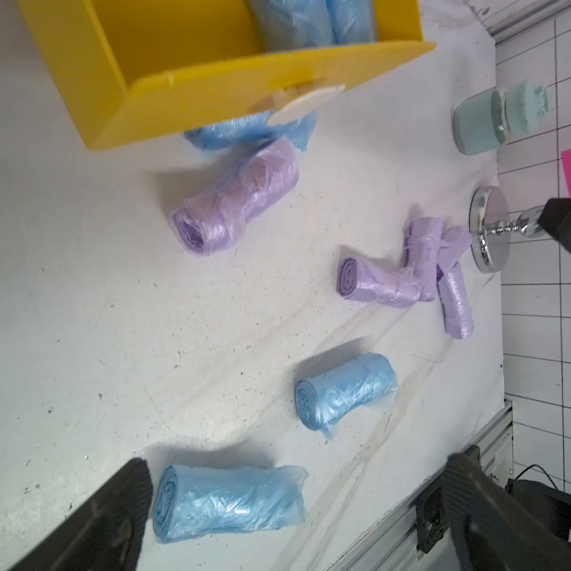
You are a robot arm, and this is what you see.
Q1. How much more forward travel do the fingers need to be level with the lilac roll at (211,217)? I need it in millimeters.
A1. about 136 millimeters

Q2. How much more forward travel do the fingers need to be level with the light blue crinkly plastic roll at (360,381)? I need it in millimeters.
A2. about 167 millimeters

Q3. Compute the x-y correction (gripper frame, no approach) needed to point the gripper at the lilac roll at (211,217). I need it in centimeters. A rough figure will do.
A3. 5 centimeters left, 3 centimeters up

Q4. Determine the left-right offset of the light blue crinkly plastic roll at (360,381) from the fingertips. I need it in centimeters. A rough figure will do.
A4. 7 centimeters right

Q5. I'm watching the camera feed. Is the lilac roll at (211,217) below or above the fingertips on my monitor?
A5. above

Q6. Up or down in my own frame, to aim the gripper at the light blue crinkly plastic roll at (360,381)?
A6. down

